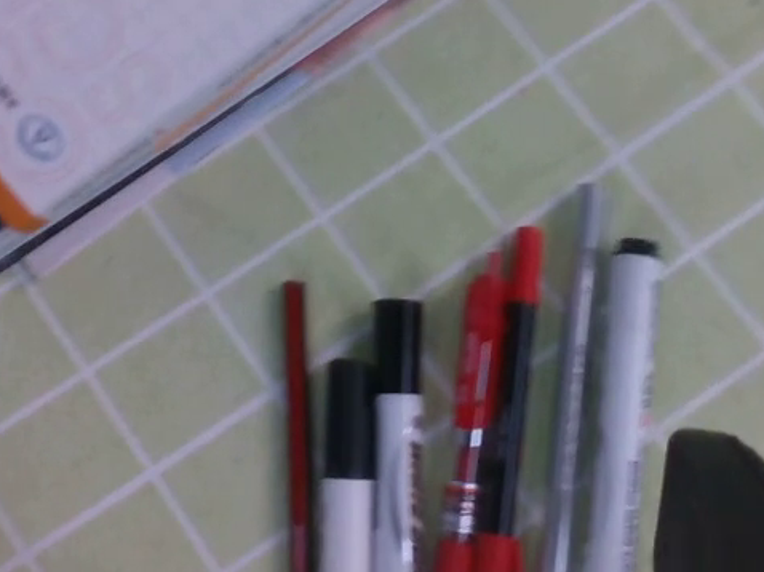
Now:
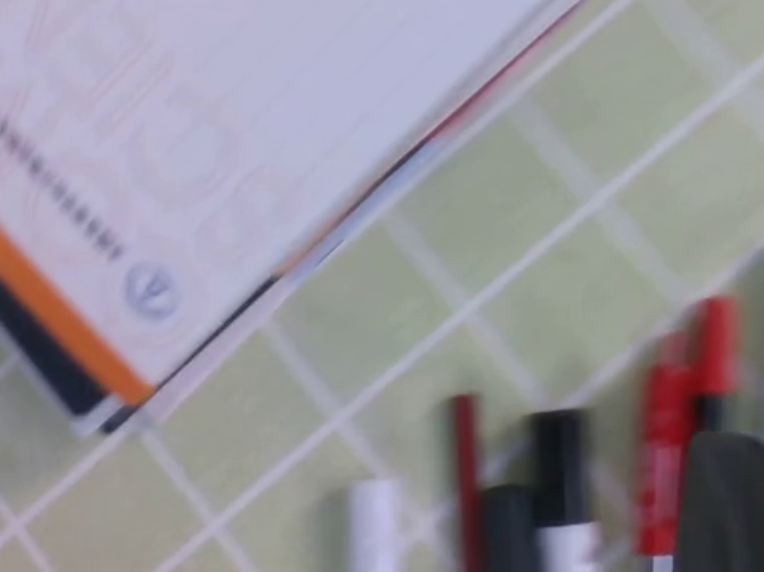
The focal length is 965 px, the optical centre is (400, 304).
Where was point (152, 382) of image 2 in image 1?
[35, 213]
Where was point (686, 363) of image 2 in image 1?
[502, 276]
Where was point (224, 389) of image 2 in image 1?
[105, 258]
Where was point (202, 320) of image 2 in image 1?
[88, 165]
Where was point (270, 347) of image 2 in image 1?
[151, 227]
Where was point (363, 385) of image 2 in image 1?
[228, 269]
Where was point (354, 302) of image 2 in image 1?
[230, 197]
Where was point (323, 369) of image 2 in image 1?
[195, 252]
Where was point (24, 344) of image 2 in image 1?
out of view
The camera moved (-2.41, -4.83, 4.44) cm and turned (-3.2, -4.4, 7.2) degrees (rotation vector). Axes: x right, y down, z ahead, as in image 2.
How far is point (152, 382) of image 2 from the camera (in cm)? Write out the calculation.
Same point in image 1: (35, 213)
Lens distortion: small
Without the rotation = (35, 213) rotated by (3.2, 4.4, -7.2) degrees = (104, 203)
Parallax in y = 203 - 382 = -179 px
Pixels from centre = 203 - 304 = -101 px
Depth = (focal length * move down - pixels from centre * move ahead) / parallax = (965 * (-4.83) - (-101) * 4.44) / (-179) = (-4660.95 - (-448.44)) / (-179) = -4212.51 / (-179) = 23.5 cm
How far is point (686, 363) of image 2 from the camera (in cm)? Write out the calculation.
Same point in image 1: (502, 276)
Lens distortion: small
Without the rotation = (502, 276) rotated by (3.2, 4.4, -7.2) degrees = (570, 204)
Parallax in y = 204 - 363 = -159 px
Pixels from centre = 204 - 304 = -100 px
Depth = (focal length * move down - pixels from centre * move ahead) / parallax = (965 * (-4.83) - (-100) * 4.44) / (-159) = (-4660.95 - (-444)) / (-159) = -4216.95 / (-159) = 26.5 cm
